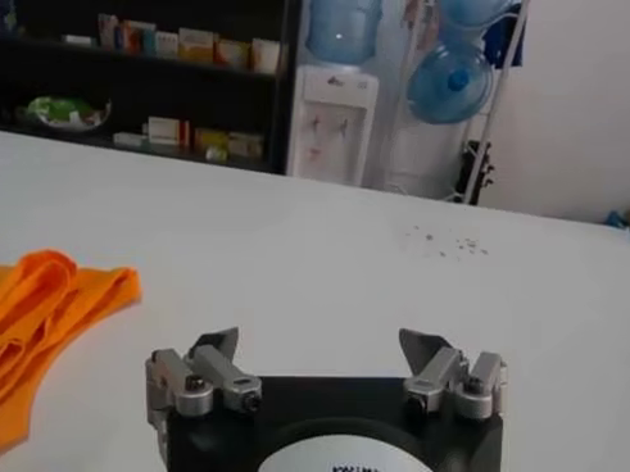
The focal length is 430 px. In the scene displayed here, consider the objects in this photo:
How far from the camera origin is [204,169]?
0.685m

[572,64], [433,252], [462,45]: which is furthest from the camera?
[572,64]

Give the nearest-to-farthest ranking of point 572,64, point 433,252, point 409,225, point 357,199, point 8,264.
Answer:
point 8,264 → point 433,252 → point 409,225 → point 357,199 → point 572,64

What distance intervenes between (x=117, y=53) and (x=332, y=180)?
98.2 cm

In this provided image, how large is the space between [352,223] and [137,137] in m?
1.580

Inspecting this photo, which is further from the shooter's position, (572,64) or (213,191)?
(572,64)

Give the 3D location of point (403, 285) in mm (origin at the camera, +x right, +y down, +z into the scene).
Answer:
(93, 52, 453)

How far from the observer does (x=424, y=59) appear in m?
1.521

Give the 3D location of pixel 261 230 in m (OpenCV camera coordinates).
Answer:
(-0.067, -0.007, 0.521)

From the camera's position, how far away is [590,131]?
1.836 metres

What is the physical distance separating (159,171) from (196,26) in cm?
137.8

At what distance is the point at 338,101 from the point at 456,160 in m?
0.696

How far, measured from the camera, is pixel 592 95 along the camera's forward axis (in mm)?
1775

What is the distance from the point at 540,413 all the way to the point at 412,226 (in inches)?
12.35

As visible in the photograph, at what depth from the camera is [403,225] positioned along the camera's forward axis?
0.595 m

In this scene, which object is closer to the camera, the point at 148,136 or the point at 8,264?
the point at 8,264

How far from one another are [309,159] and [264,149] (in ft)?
1.126

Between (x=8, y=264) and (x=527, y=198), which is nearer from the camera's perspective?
(x=8, y=264)

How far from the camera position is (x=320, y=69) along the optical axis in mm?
1496

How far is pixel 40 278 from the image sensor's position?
0.322m

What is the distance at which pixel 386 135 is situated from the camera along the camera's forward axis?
1.886 meters

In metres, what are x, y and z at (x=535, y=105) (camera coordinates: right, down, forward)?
(0.921, -0.543, 1.805)

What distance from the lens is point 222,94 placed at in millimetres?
1859
